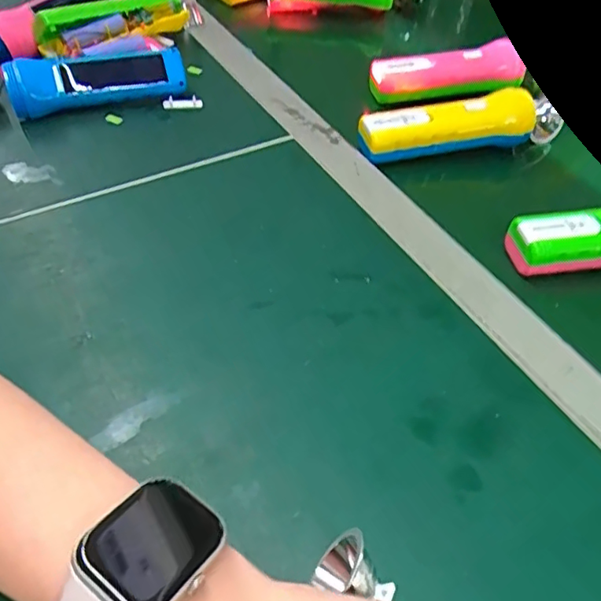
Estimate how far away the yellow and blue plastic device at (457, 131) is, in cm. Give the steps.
Endpoints: (358, 144), (535, 113)
True size ≈ 15.7 cm
Size in pixels = √((535 - 358)² + (144 - 113)²) = 180 px
Focal length ≈ 550 px
Distance from the camera = focal length × true size / size in pixels = 550 × 15.7 / 180 = 48.0 cm
